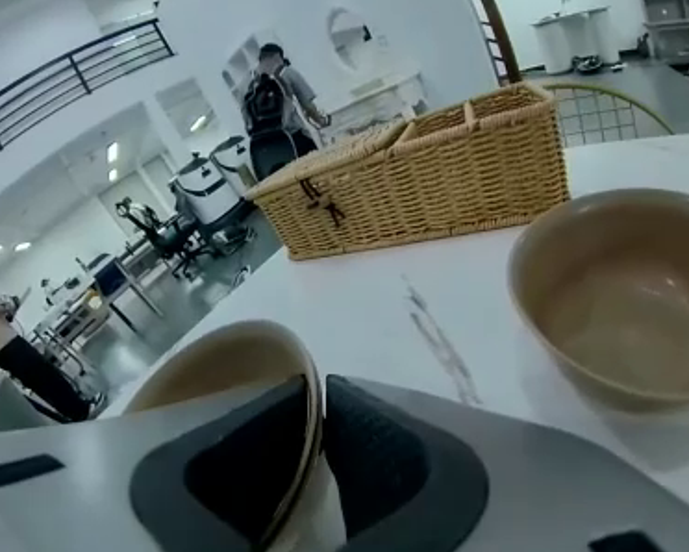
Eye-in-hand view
camera proximity the spot at pixel [408, 69] vs the spot at pixel [239, 93]: The spot at pixel [408, 69].
the spot at pixel [436, 347] depth estimate: 0.17 meters.
closer one (the spot at pixel [265, 247], the spot at pixel [526, 63]): The spot at pixel [265, 247].
